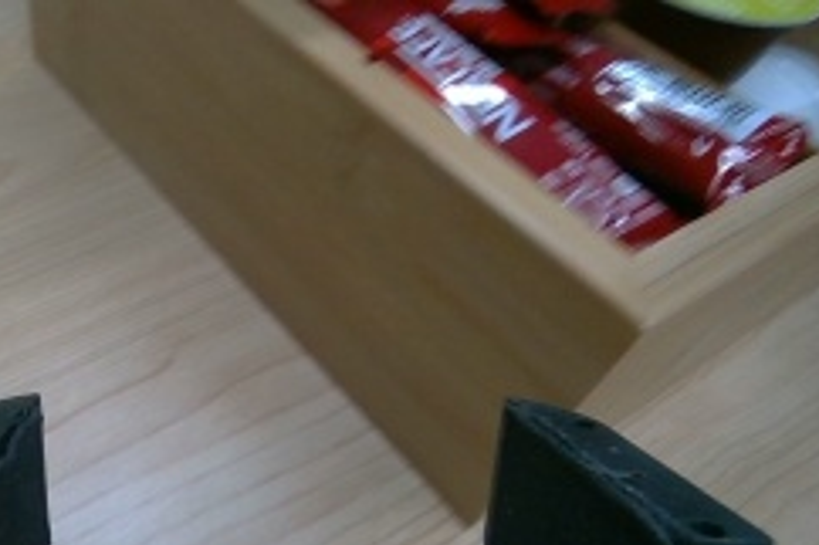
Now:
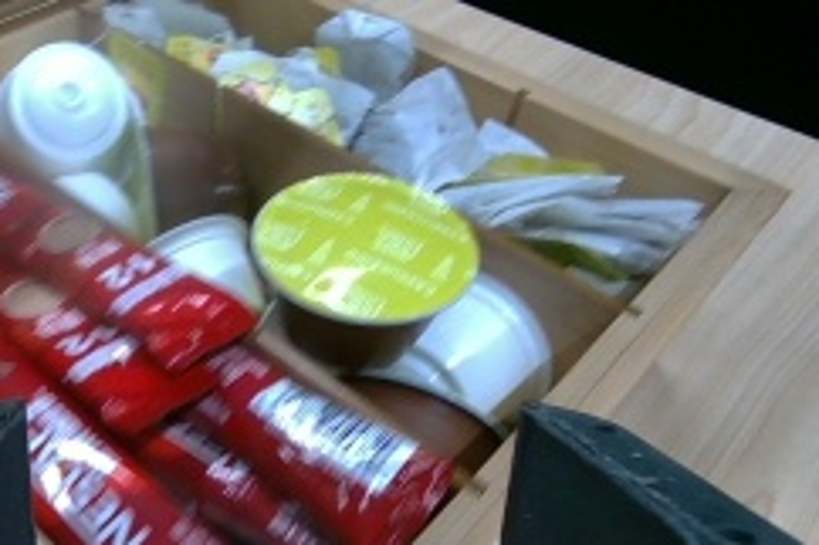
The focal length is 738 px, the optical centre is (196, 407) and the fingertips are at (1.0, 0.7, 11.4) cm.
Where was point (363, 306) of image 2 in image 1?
[725, 4]
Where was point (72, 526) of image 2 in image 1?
[462, 109]
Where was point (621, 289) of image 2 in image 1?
out of view
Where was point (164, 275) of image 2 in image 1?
out of view
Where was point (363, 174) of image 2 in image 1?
out of view
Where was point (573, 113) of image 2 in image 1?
out of view
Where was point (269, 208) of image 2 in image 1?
out of view
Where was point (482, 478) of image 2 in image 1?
out of view
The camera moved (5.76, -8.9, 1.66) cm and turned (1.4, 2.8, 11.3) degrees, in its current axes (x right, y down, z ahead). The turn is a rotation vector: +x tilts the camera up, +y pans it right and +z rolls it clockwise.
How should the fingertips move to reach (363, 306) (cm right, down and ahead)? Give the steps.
Same point in image 1: (725, 4)
Lens distortion: small
Corrected for the turn = (725, 4) rotated by (-1.4, -2.8, -11.3) degrees = (583, -49)
Parallax in y = -49 − 306 = -355 px
Pixels from centre = -49 − 407 = -456 px
Depth = (focal length × move down − pixels from centre × move ahead) ÷ parallax = (738 × (-8.9) − (-456) × 1.66) ÷ (-355) = (-6568.2 − (-756.96)) ÷ (-355) = -5811.24 ÷ (-355) = 16.4 cm
Right of the camera = (x − centre x) × depth ÷ focal length = (363 − 196) × 16.4 ÷ 738 = 3.7 cm
Down from the camera = (y − centre y) × depth ÷ focal length = (306 − 407) × 16.4 ÷ 738 = -2.2 cm
From the fingertips = (right, down, depth) − fingertips = (3.7, -2.2, 16.4) − (1.0, 0.7, 11.4) = (2.7, -2.9, 5.0) cm
If I closed now, would that point be between the fingertips? no
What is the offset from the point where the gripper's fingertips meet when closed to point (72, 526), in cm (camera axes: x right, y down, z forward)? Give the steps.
Same point in image 1: (462, 109)
Lens distortion: small
Corrected for the turn = (462, 109) rotated by (-1.4, -2.8, -11.3) degrees = (360, 92)
Parallax in y = 92 − 526 = -434 px
Pixels from centre = 92 − 407 = -315 px
Depth = (focal length × move down − pixels from centre × move ahead) ÷ parallax = (738 × (-8.9) − (-315) × 1.66) ÷ (-434) = (-6568.2 − (-522.9)) ÷ (-434) = -6045.3 ÷ (-434) = 13.9 cm
Right of the camera = (x − centre x) × depth ÷ focal length = (72 − 196) × 13.9 ÷ 738 = -2.3 cm
Down from the camera = (y − centre y) × depth ÷ focal length = (526 − 407) × 13.9 ÷ 738 = 2.2 cm
From the fingertips = (right, down, depth) − fingertips = (-2.3, 2.2, 13.9) − (1.0, 0.7, 11.4) = (-3.3, 1.5, 2.5) cm
If I closed now, would that point be between the fingertips? no
